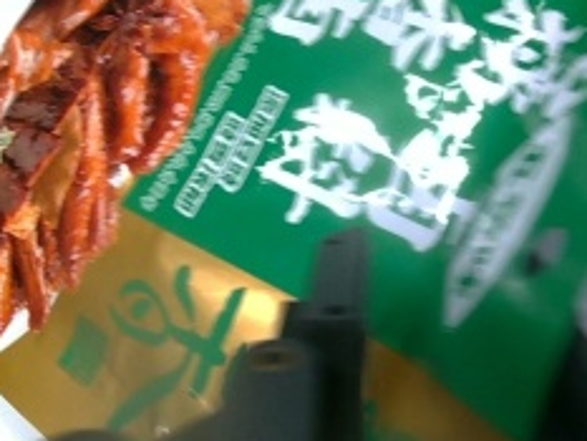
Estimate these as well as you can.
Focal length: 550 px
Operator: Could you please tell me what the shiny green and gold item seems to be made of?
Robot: Glossy plastic or foil
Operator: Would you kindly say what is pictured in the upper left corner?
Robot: It is a picture of glossy, reddish-brown cooked food.
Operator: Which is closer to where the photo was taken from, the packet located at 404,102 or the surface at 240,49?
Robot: packet located at 404,102
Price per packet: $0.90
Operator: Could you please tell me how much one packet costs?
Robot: One packet costs $0.90.
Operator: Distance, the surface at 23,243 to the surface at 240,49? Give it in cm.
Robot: 8.2
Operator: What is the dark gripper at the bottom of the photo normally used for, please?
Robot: It is normally used for grasping and picking things up.
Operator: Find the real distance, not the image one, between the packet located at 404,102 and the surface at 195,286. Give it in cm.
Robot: 6.3
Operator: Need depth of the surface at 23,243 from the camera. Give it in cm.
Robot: 16.5
